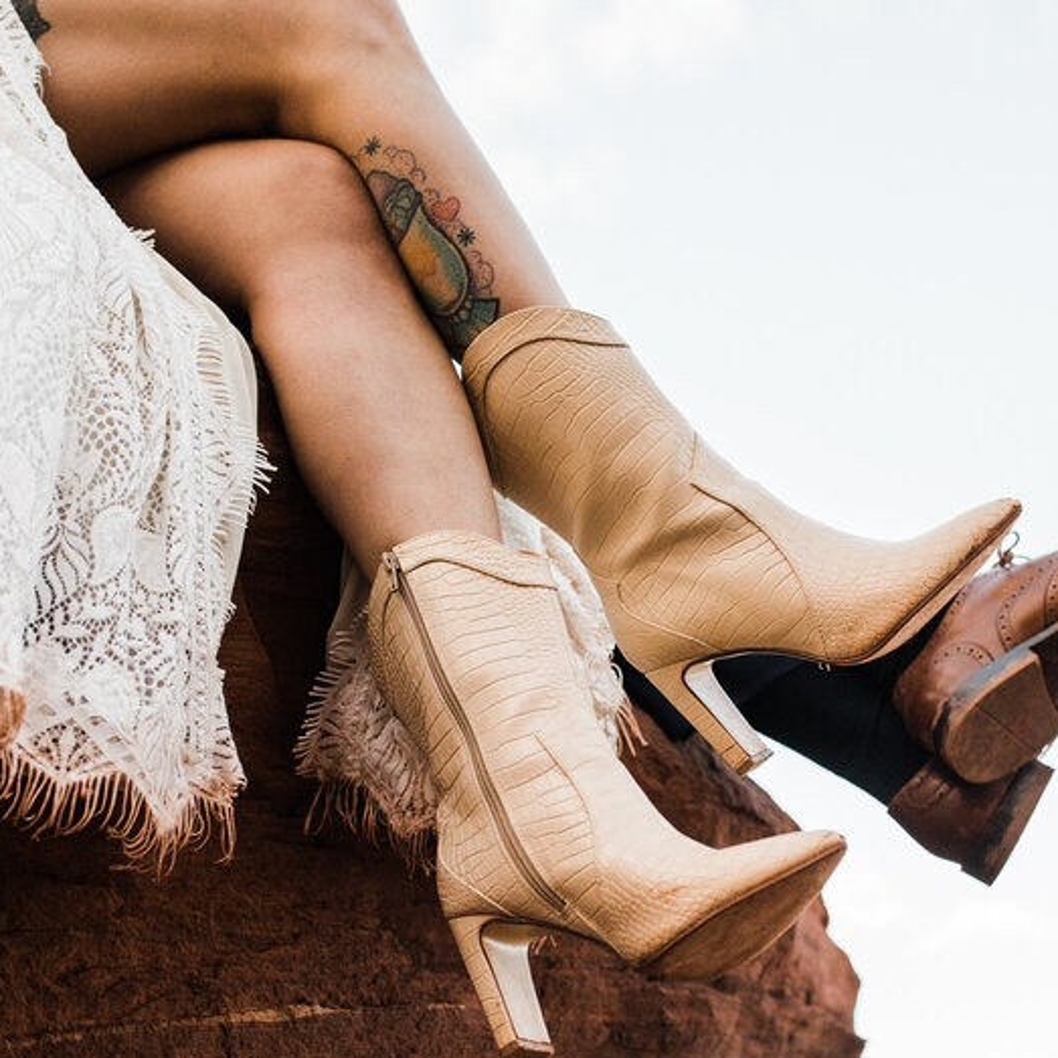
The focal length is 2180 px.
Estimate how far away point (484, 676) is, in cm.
118.1
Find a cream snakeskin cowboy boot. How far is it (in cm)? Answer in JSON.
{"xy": [692, 522], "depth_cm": 129.2}
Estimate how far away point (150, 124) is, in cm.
134.0
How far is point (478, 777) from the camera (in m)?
1.178
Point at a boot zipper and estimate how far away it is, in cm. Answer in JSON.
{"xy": [468, 735], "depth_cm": 118.3}
